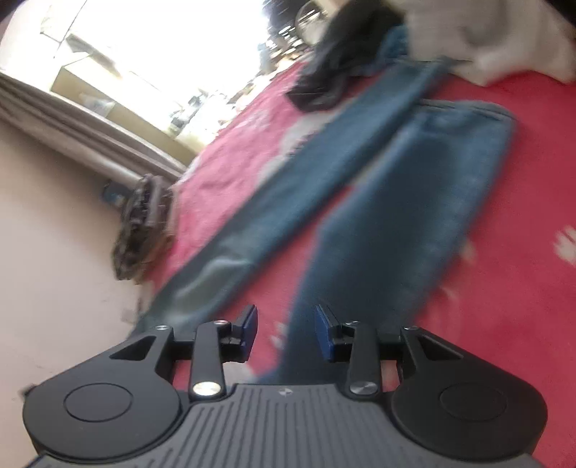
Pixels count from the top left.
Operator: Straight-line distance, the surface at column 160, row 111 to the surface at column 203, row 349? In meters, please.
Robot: about 2.416 meters
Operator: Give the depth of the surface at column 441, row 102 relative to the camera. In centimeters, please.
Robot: about 25.1 centimeters
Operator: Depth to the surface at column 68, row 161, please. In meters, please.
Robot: about 1.370 meters
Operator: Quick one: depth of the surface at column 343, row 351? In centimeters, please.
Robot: about 9.4 centimeters
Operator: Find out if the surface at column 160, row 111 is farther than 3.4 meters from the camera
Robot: no
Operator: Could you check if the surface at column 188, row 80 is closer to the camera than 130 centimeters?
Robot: no
